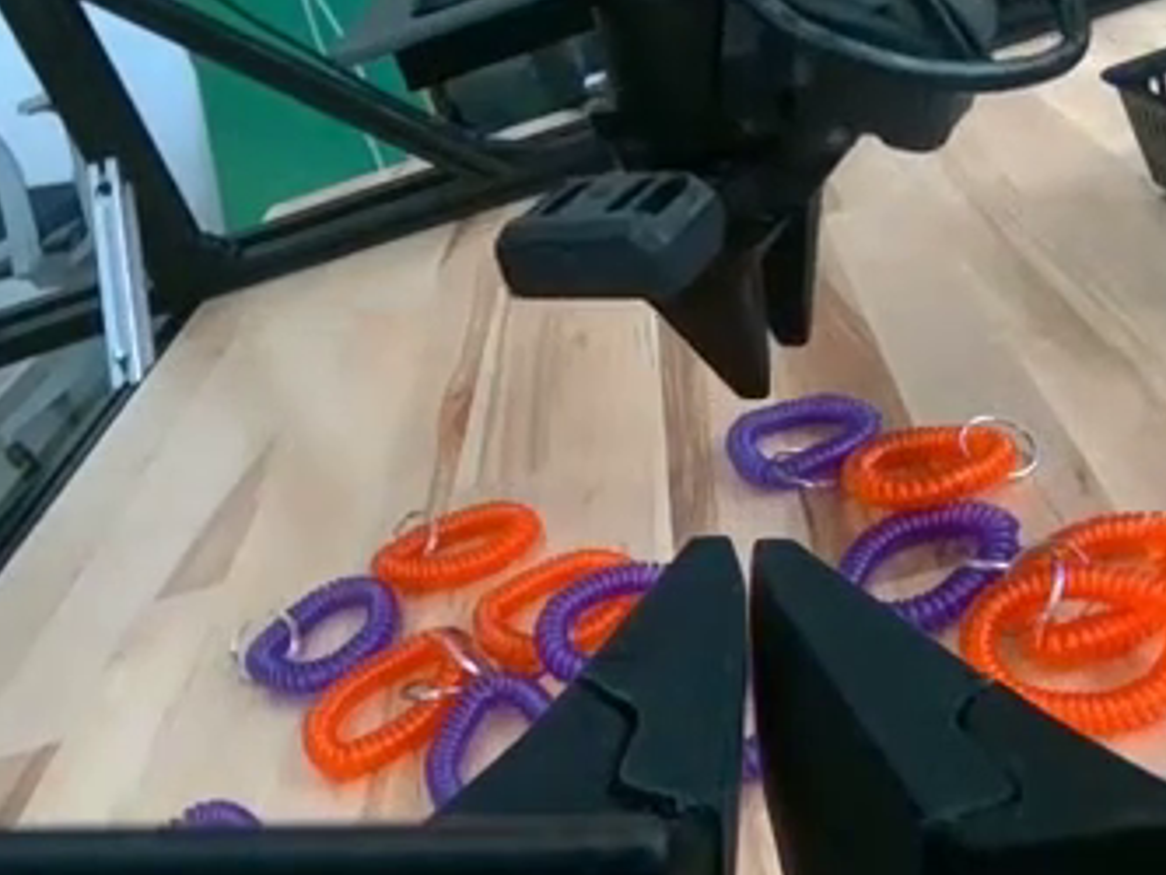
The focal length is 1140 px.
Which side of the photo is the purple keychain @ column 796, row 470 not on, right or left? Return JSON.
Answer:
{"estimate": "left"}
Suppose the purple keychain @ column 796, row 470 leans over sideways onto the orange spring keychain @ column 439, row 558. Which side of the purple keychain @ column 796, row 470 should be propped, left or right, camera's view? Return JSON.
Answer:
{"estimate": "left"}
